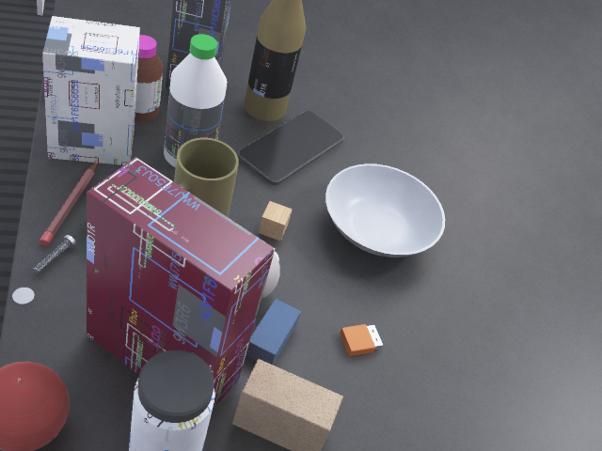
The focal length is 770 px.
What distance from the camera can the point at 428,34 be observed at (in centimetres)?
130.1

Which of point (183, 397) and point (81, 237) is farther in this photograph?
point (81, 237)

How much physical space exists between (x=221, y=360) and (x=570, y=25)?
1.055 metres

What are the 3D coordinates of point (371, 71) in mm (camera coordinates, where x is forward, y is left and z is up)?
(1193, -109, 239)

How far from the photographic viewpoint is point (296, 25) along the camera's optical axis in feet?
3.159

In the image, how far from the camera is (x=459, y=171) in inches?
42.36

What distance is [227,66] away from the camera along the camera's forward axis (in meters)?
1.129

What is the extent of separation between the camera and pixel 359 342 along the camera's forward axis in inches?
32.76

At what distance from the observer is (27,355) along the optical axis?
2.473 feet

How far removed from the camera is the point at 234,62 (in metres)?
1.139

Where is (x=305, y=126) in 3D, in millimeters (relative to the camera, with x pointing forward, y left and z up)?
(1060, -6, 137)

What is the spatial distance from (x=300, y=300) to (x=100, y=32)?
1.236 ft

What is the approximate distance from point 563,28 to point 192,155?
0.851m

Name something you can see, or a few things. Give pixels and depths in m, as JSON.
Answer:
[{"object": "box", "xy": [170, 274], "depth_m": 0.627}, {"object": "phone", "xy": [290, 147], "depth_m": 1.024}]

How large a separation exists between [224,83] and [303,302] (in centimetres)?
27.2

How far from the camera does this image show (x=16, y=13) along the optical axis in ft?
6.981

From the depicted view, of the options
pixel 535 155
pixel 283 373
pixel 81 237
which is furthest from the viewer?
pixel 535 155

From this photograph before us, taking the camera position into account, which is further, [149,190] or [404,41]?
[404,41]
